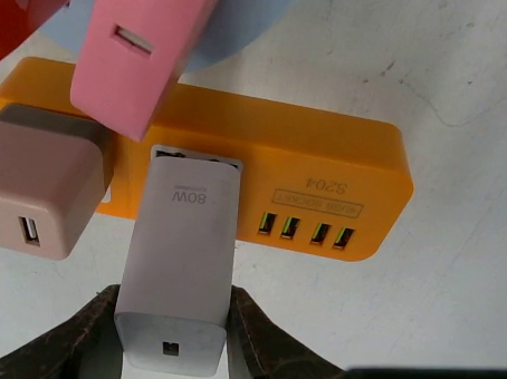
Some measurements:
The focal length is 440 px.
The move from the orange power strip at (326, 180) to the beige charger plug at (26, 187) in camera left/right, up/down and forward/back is 9.5 cm to the left, 0.7 cm down and 3.1 cm back.
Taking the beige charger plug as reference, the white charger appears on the right side in the photo.
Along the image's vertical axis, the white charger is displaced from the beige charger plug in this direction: down.
